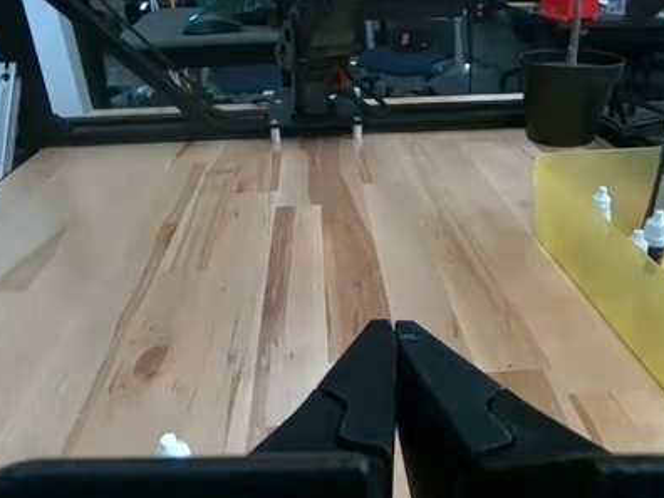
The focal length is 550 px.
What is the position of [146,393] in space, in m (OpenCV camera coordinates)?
(-0.108, 0.085, 0.320)

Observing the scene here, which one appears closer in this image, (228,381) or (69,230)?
(228,381)

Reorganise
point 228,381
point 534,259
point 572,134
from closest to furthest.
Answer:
point 228,381, point 534,259, point 572,134

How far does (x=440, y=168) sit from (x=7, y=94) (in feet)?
1.790

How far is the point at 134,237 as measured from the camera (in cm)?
49.9

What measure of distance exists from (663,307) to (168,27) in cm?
124.2

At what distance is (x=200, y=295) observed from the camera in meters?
0.408

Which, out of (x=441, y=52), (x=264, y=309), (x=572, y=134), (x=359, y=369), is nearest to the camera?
(x=359, y=369)

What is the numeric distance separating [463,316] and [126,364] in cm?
22.3

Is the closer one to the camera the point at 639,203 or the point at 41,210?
the point at 639,203

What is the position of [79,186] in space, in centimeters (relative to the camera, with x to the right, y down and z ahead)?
(-28.3, -7.0, 61.4)

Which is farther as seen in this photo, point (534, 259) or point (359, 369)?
point (534, 259)

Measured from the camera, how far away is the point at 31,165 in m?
0.685

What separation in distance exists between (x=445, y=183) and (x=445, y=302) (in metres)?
0.223

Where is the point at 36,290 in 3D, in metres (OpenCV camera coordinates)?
(-0.229, 0.032, 0.423)

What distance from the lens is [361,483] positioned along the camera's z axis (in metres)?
0.034

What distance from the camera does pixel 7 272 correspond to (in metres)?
0.448

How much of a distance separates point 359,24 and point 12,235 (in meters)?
0.437

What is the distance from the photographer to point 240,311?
1.280ft

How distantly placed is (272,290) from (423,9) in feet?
3.261

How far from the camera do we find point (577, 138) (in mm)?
676

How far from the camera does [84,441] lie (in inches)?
11.35

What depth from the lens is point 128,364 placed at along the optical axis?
34.2cm
